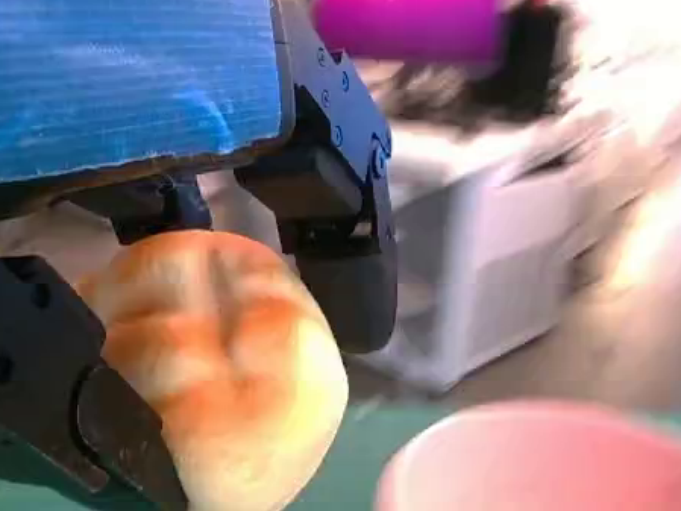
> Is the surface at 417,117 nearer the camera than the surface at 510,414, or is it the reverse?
The surface at 510,414
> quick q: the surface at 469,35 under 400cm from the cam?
Yep
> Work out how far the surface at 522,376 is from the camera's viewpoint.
Roughly 187cm
